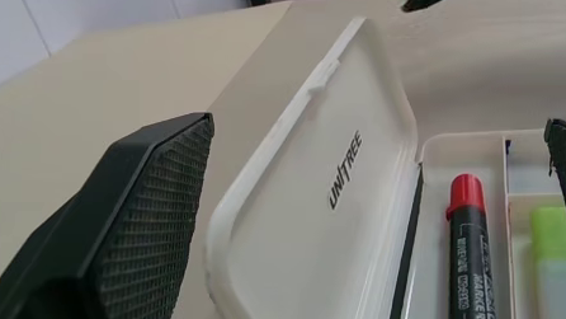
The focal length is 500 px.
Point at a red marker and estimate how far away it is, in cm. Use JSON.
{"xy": [466, 291], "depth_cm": 20.1}
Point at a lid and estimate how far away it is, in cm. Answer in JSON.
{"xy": [322, 190], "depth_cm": 20.1}
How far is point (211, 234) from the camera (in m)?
0.13
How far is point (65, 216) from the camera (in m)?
0.06
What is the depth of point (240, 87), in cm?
49.7
